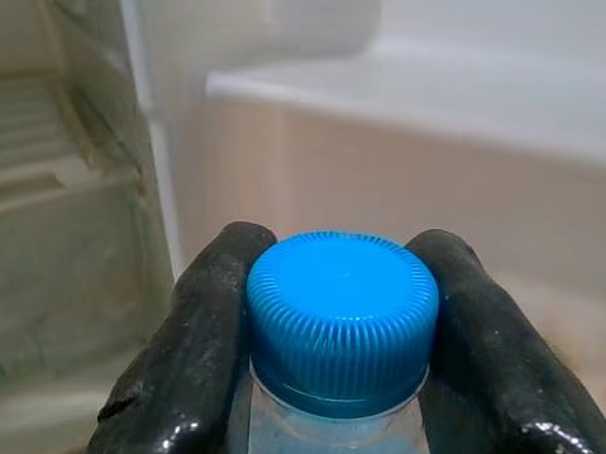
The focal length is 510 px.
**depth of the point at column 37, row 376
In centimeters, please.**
It's about 52 centimeters away.

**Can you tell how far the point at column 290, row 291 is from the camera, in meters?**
Around 0.07 meters.

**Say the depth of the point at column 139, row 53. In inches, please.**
8 inches.

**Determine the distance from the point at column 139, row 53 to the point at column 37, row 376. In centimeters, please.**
About 44 centimeters, straight-line.

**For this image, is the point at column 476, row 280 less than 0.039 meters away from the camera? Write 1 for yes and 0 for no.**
0

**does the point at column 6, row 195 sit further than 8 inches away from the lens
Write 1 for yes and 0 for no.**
1

